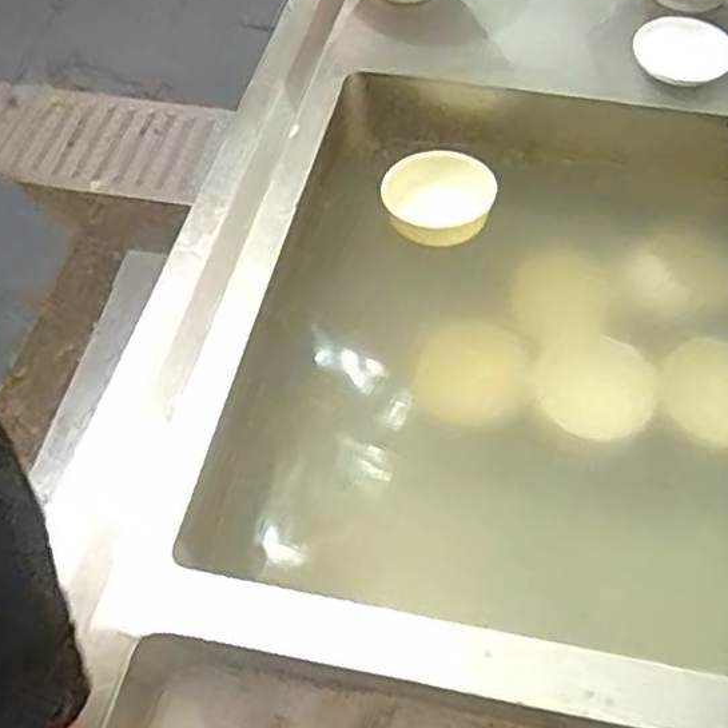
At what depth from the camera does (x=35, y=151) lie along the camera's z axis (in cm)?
199.5

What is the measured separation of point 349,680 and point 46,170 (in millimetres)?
1697

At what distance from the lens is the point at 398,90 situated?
84.4cm

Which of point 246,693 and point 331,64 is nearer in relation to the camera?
point 246,693

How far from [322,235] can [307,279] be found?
5.0 centimetres

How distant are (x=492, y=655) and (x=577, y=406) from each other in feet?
1.005

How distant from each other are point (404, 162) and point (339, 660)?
501mm

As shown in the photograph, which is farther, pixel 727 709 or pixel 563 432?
pixel 563 432

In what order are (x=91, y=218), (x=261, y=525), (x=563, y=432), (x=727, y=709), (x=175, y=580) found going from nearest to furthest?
(x=727, y=709), (x=175, y=580), (x=261, y=525), (x=563, y=432), (x=91, y=218)

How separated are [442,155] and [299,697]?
52.8cm

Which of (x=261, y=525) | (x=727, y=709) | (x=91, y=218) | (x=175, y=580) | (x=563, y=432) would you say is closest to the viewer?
(x=727, y=709)

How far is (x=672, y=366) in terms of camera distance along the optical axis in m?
0.815

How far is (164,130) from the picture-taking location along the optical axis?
6.688 ft

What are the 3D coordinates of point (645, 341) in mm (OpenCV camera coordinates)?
(286, -24, 831)

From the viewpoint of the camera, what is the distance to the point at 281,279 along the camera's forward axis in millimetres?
898

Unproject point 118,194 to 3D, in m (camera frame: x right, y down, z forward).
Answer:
(-0.564, -0.394, 1.936)

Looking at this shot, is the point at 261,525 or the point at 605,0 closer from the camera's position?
the point at 261,525

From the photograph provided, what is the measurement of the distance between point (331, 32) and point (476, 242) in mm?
273

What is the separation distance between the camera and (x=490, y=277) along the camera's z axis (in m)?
0.886

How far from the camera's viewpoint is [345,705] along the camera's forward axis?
60.8 centimetres

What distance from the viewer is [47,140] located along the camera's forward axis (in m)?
1.999

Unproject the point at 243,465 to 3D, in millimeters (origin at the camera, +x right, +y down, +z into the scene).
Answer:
(-99, 83, 710)

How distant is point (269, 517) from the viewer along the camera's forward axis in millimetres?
699
